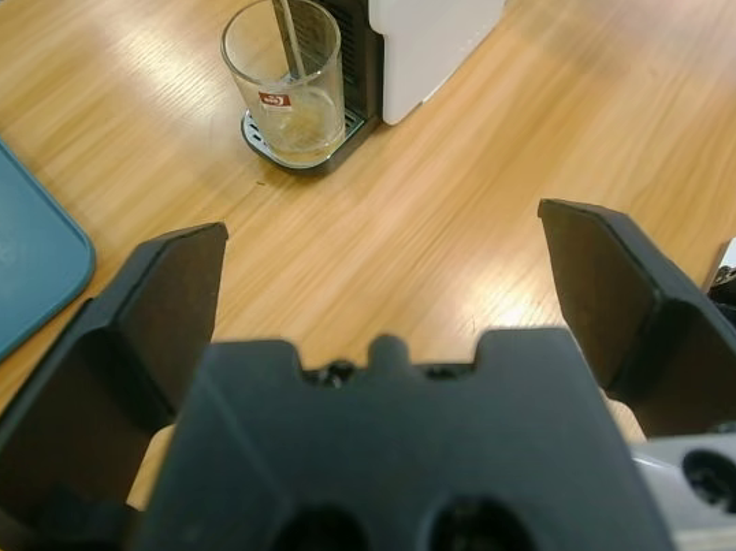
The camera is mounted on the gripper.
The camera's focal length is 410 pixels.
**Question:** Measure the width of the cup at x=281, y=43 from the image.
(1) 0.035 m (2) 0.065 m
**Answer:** 2

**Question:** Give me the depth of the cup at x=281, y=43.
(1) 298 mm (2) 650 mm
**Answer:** 1

